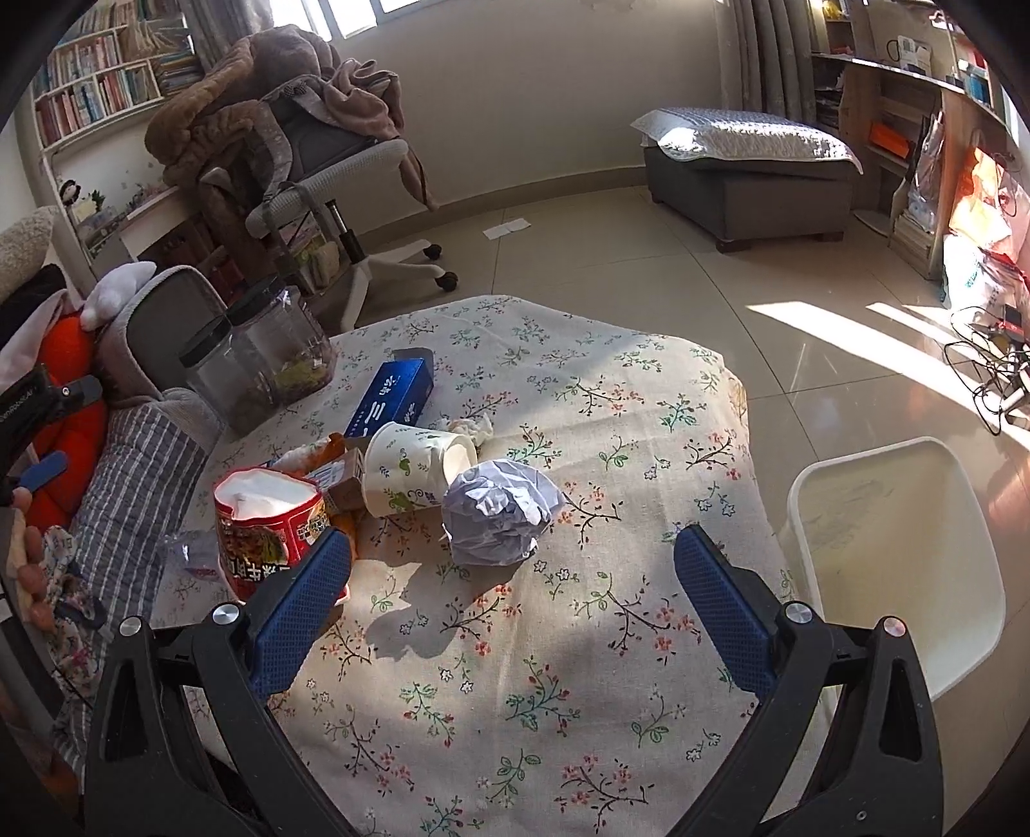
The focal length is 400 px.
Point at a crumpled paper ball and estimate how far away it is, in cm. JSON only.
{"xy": [499, 508], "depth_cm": 21.3}
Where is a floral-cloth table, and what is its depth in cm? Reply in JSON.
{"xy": [579, 676], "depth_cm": 20.1}
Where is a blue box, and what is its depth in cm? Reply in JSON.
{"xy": [389, 396], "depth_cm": 37.2}
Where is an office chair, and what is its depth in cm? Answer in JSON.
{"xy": [335, 187], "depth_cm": 77.0}
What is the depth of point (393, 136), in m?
0.818
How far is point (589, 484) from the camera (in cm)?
28.9
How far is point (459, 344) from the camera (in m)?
0.469
